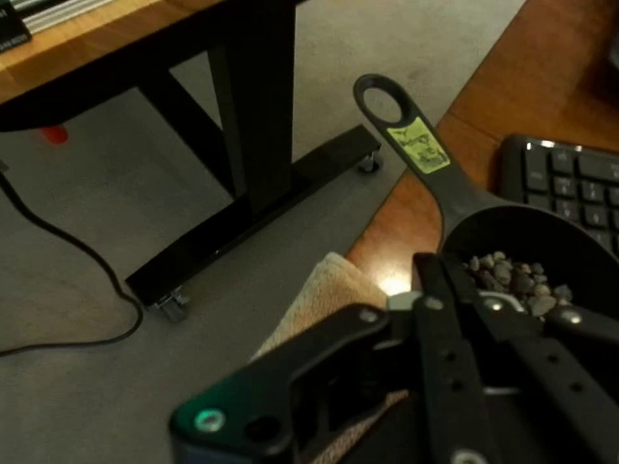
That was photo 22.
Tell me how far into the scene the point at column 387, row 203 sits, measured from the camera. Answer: 30.4 cm
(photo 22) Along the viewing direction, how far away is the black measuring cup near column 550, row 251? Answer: 18.0 cm
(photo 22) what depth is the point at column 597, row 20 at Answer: 38.5 cm
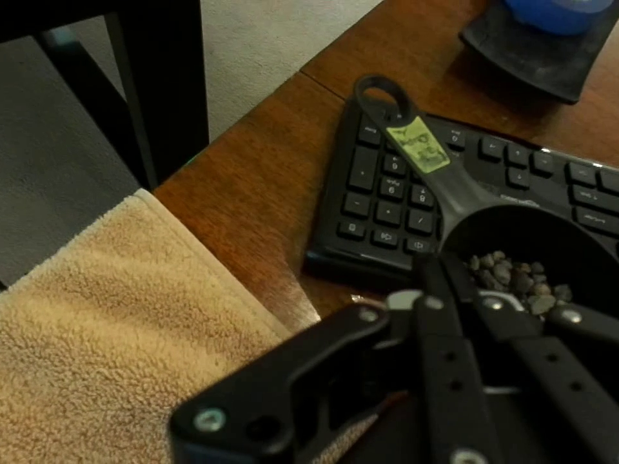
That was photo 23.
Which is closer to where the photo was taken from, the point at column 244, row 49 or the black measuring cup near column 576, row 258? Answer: the black measuring cup near column 576, row 258
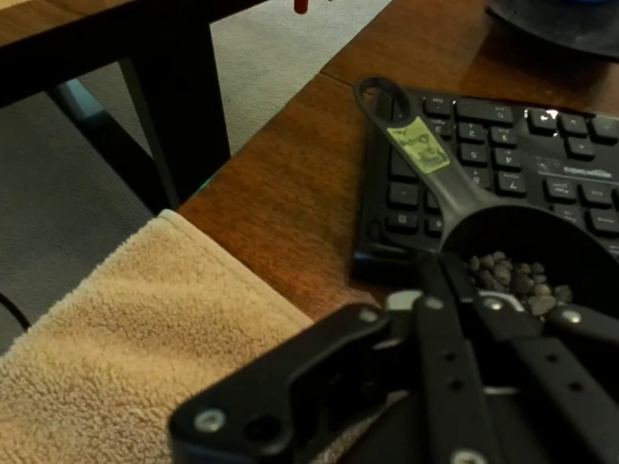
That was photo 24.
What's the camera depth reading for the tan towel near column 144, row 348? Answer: 20.6 cm
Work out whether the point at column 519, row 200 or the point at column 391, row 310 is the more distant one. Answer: the point at column 519, row 200
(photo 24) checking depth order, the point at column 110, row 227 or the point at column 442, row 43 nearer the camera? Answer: the point at column 442, row 43
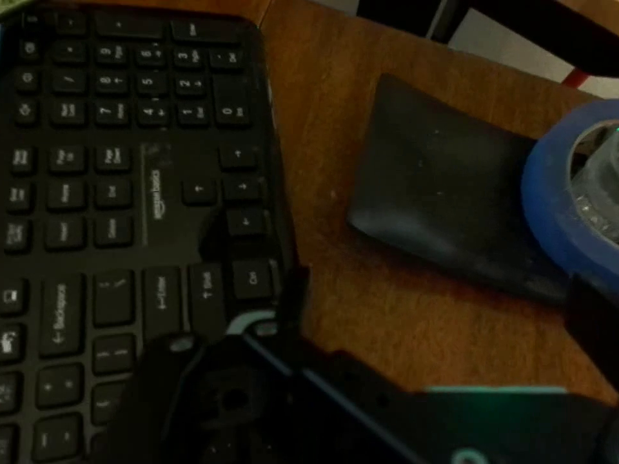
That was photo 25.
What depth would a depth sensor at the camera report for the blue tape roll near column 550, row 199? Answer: 23.9 cm
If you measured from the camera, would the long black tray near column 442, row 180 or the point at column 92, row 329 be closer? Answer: the point at column 92, row 329
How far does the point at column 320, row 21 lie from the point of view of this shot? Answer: 32.0 cm
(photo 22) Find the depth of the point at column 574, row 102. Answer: 34.7 cm
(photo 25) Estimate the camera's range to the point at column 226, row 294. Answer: 22.4 cm
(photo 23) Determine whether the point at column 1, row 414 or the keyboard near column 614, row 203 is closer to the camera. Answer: the point at column 1, row 414
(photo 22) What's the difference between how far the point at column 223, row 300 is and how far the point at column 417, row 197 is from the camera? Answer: 72.8 cm
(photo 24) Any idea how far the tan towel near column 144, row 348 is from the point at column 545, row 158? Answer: 22.6 cm
